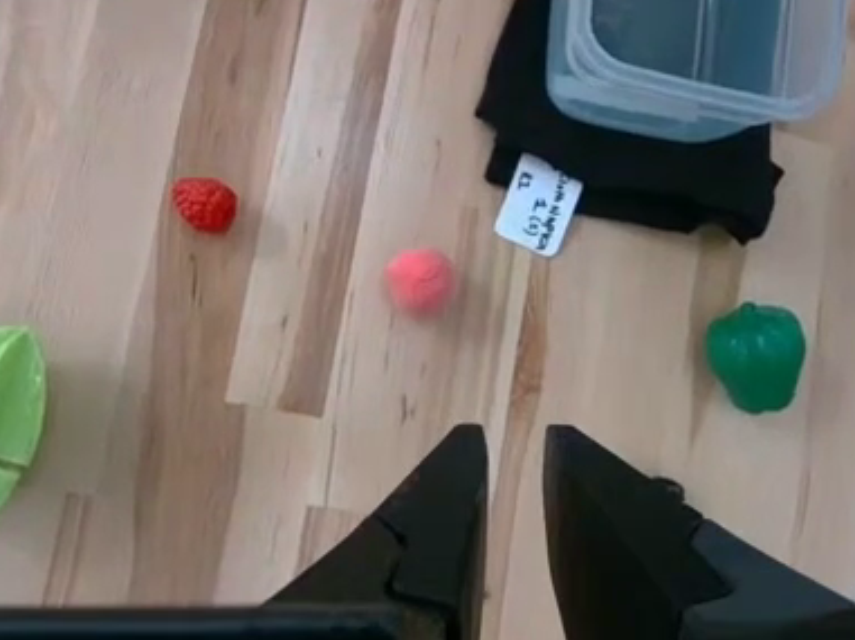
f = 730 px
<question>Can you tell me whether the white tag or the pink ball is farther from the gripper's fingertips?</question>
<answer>the white tag</answer>
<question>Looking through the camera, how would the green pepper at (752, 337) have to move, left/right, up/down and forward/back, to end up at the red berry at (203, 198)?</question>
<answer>10.0 inches left / 2.3 inches up / 1.9 inches back</answer>
